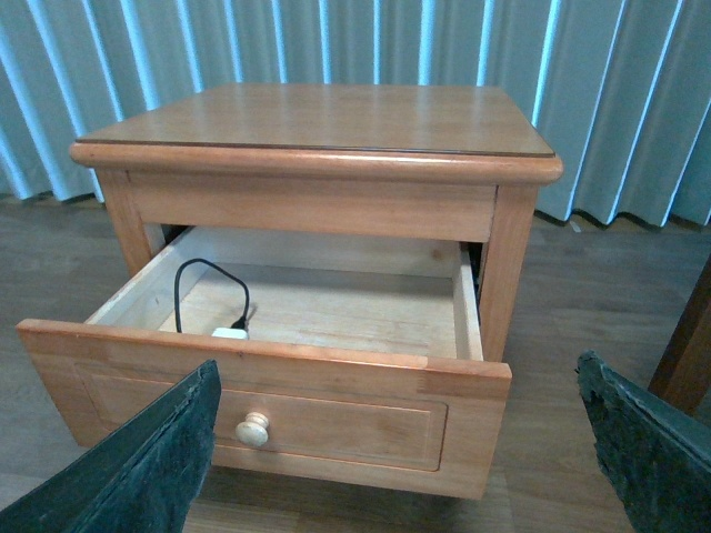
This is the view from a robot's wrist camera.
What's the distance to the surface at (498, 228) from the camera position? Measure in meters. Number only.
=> 0.426
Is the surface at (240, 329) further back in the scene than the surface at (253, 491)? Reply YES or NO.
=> NO.
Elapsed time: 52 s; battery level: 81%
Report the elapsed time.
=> The elapsed time is 52 s.
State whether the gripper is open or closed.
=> The gripper is open.
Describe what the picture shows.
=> A wooden table with its drawer pulled out, holding a small white object with a black cable, stands on a wood-look floor in front of blue vertical blinds or curtains, with two dark gripper fingers in the foreground.
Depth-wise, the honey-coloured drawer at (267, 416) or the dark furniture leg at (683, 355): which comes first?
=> honey-coloured drawer
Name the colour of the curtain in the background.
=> Light blue
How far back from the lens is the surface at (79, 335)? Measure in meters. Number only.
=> 0.332
